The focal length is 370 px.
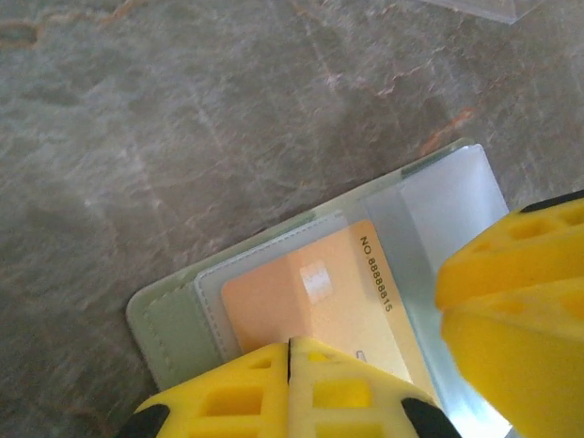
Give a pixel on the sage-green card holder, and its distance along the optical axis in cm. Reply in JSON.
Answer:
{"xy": [173, 324], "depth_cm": 8.8}

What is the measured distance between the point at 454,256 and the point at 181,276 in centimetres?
7.6

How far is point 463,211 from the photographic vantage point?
146 mm

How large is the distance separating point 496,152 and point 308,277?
0.449ft

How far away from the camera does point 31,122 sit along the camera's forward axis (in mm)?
76

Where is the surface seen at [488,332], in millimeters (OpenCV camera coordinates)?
(42, 24, 78)

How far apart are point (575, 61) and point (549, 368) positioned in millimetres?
294

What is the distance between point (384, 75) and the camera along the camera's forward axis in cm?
14.3

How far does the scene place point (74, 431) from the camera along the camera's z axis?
0.074 m

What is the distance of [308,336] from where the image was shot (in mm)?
103

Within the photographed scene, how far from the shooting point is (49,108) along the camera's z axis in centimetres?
7.8

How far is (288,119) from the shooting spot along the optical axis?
0.374ft

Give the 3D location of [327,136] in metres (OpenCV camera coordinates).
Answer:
(0.012, -0.027, 0.123)

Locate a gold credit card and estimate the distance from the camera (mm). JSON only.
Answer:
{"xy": [305, 296], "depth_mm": 105}

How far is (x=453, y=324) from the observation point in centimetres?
8.6

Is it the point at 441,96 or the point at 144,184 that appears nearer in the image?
the point at 144,184

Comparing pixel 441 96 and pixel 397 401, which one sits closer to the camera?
pixel 397 401

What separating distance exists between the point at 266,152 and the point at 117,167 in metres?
0.041

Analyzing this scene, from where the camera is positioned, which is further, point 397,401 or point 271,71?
point 271,71
